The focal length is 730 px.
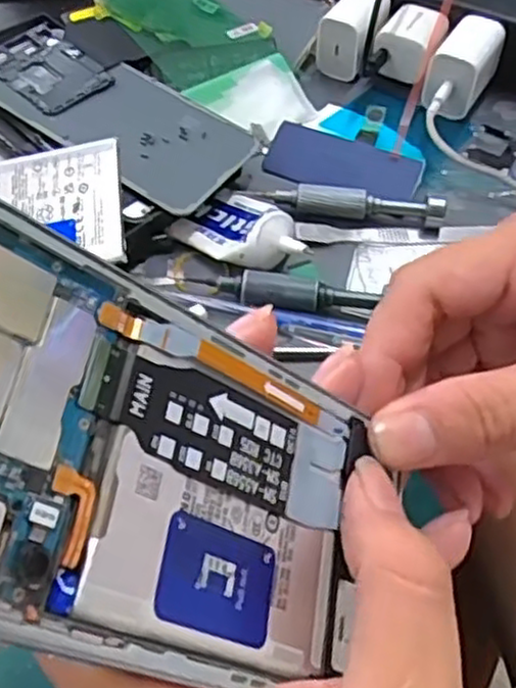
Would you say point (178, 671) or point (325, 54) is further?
point (325, 54)

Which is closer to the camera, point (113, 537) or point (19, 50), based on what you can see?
point (113, 537)

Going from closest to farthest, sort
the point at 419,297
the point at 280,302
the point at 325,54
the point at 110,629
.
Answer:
the point at 110,629
the point at 419,297
the point at 280,302
the point at 325,54

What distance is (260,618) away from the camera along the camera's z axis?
0.605 feet

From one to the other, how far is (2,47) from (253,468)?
0.329 meters

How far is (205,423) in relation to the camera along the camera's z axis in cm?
17.8

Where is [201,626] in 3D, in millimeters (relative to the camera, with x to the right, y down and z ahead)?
(-13, 60, 172)

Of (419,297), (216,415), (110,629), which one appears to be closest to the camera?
(110,629)

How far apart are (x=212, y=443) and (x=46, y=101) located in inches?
10.80

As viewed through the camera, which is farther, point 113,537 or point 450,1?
point 450,1

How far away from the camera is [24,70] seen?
38.8 centimetres

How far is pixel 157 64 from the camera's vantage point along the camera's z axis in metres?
0.416

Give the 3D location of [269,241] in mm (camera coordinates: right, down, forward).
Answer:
(5, -49, 346)

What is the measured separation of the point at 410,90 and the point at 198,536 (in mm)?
346

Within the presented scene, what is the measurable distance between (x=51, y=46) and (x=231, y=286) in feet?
0.635

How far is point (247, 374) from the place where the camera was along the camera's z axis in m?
0.191

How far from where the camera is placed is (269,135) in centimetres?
41.6

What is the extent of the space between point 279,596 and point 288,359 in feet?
0.510

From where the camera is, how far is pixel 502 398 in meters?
0.217

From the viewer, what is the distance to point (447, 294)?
0.236 metres

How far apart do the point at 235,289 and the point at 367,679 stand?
196 mm

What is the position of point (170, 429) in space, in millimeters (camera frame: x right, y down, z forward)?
(-21, 19, 171)

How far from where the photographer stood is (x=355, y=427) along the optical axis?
22.5 cm
